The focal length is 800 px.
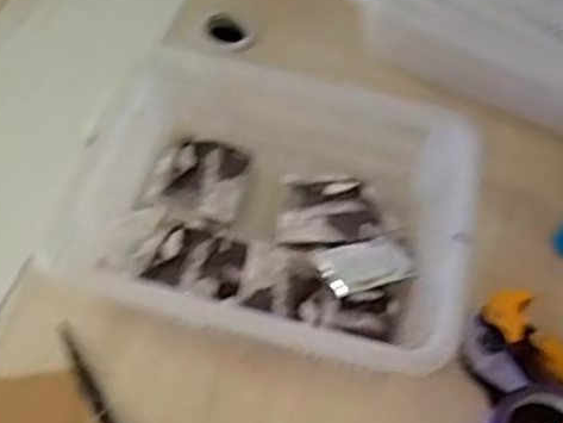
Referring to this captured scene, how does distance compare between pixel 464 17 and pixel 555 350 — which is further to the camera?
pixel 464 17

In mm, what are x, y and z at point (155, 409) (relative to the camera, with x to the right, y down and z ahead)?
(-108, 169, 673)

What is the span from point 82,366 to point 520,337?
0.38m

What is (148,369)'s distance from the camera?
0.69 m

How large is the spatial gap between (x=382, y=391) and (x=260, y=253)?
0.17 meters

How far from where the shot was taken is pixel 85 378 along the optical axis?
2.256 ft

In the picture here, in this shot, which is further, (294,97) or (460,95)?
(460,95)

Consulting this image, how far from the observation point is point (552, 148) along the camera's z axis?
908mm

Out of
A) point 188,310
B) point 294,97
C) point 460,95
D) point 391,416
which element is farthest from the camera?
point 460,95

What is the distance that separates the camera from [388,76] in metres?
0.95

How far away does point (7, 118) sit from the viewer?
74.9 cm

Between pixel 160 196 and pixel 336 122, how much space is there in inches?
7.47

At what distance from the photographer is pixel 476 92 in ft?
2.98

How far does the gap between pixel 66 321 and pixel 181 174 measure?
0.19 metres

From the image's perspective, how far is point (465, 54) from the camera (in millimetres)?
861

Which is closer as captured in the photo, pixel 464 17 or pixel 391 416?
pixel 391 416

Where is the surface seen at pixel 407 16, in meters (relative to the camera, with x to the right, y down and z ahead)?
(0.132, -0.205, 0.856)

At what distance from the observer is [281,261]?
731mm

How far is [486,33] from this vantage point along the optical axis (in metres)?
0.82

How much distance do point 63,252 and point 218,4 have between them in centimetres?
52.8

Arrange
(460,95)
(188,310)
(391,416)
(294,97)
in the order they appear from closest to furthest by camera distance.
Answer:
(188,310), (391,416), (294,97), (460,95)

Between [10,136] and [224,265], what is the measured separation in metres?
0.24

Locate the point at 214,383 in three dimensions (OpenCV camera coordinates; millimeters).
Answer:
(-59, 151, 699)
